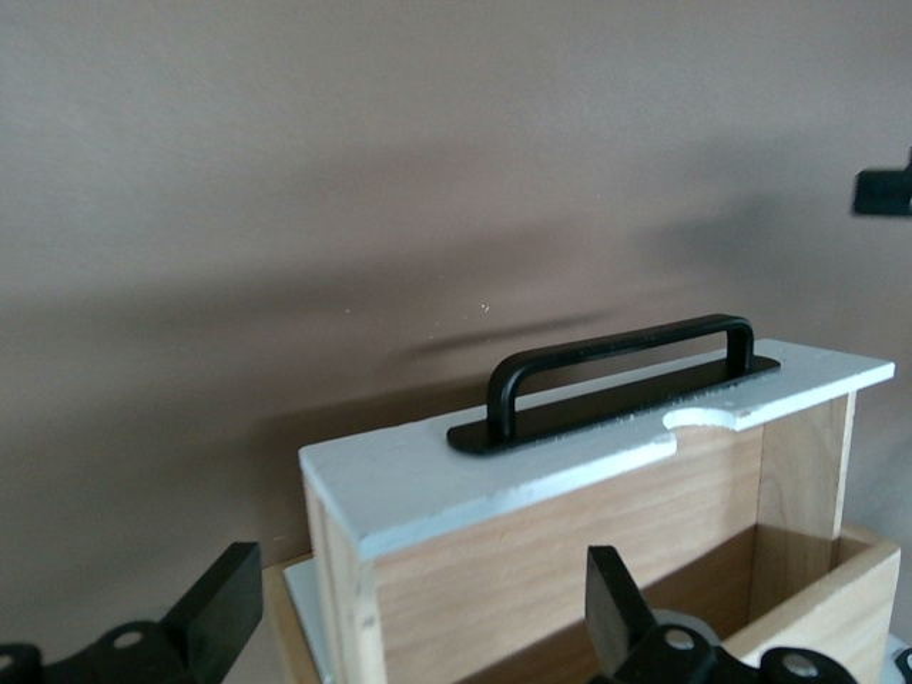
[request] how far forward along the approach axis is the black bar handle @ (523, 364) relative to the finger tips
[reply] Around 3.1in forward.
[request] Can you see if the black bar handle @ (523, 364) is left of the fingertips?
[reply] No
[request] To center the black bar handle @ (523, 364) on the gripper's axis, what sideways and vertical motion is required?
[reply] The gripper should go 1.5in right and 1.9in up.
